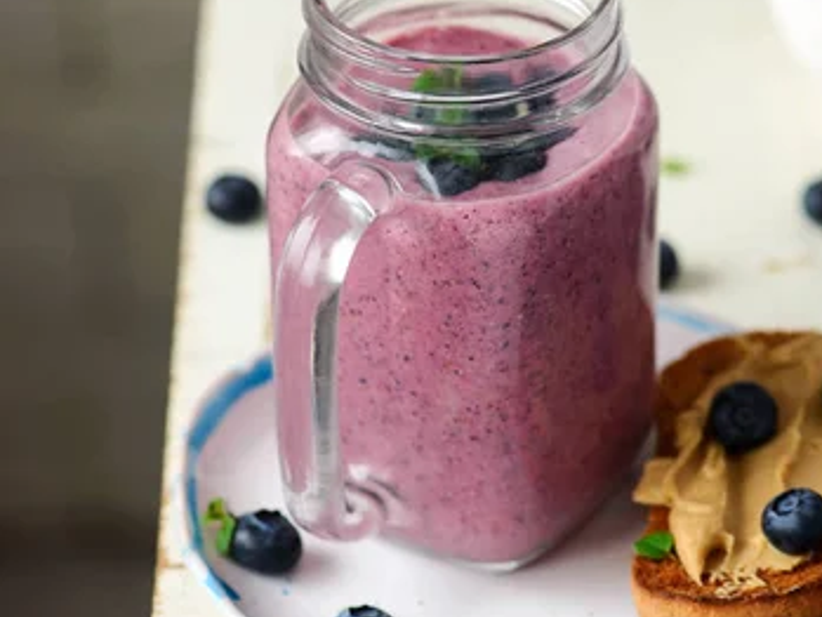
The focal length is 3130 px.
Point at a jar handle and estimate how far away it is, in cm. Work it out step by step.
Pixel: (316, 354)
Edges: (316, 533), (340, 166)
Size in the image = √((340 - 316)² + (533 - 166)²) = 368 px
Physical size ≈ 7.4 cm
Distance from the camera = focal length × physical size / size in the image = 3130 × 7.4 / 368 = 62.9 cm
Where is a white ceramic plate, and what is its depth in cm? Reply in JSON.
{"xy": [418, 587], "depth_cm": 67.4}
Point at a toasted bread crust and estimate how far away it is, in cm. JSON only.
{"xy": [809, 578], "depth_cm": 64.1}
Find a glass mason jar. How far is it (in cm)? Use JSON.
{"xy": [462, 239], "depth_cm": 62.7}
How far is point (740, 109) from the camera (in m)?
0.86
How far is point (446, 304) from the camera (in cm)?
63.6
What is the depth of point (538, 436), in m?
0.66
